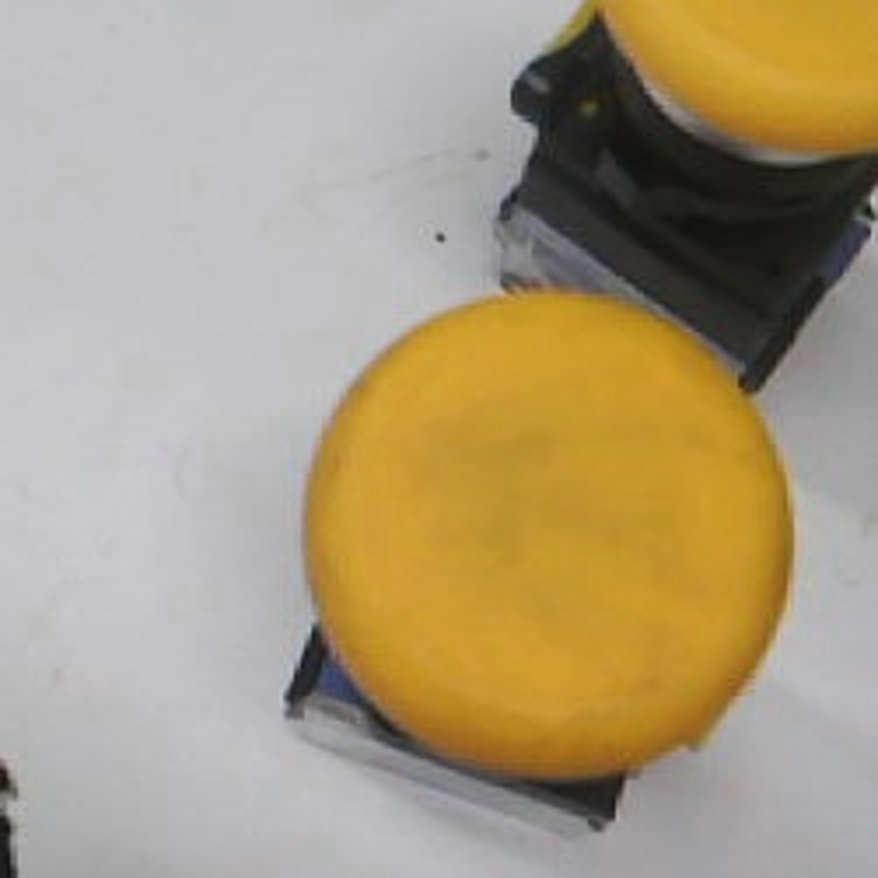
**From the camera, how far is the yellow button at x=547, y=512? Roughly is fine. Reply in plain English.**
In camera coordinates, the yellow button at x=547, y=512 has a depth of 132 millimeters.

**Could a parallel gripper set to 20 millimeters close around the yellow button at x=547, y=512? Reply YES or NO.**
NO.

